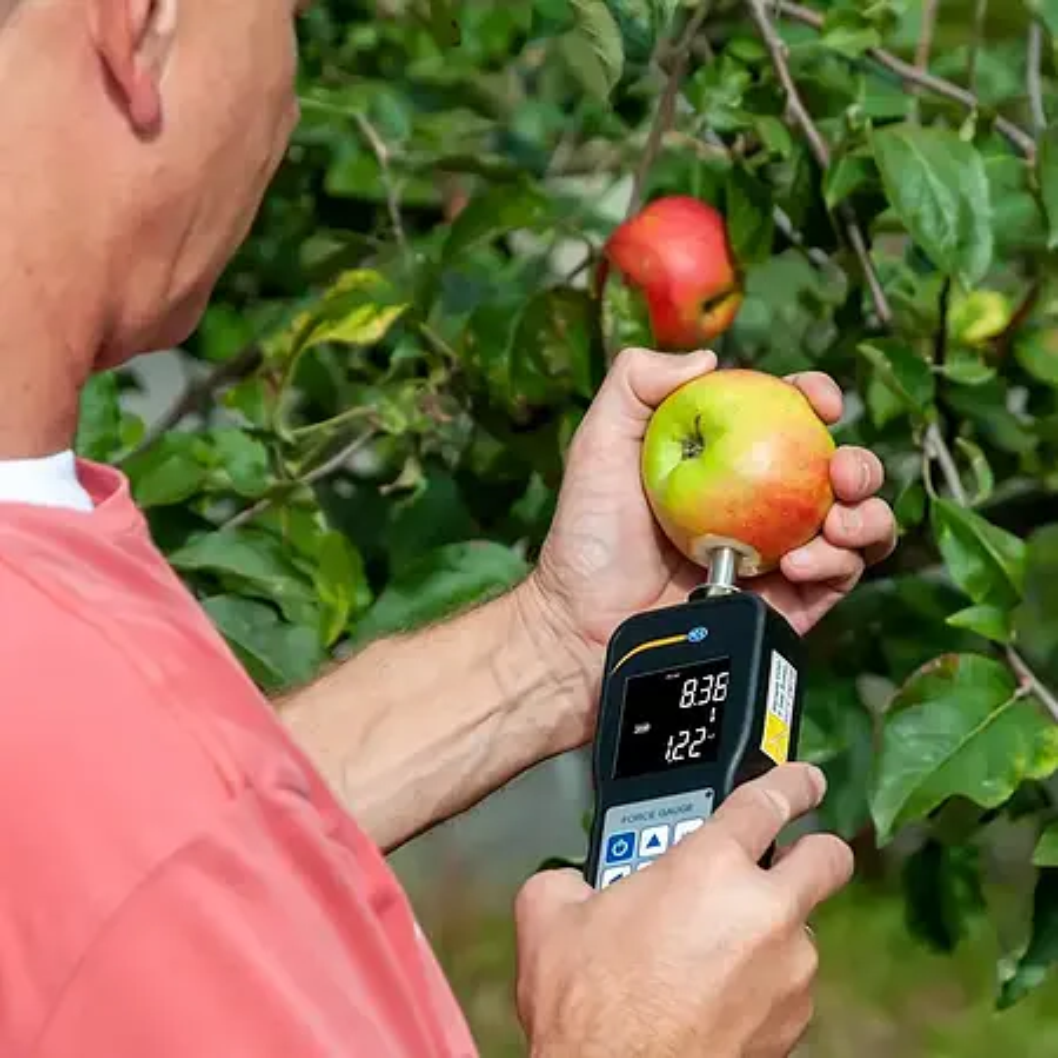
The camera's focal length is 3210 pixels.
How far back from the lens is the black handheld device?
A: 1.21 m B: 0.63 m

A

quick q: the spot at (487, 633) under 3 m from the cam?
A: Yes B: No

A

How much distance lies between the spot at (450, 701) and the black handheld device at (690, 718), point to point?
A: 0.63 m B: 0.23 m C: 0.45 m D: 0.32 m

B

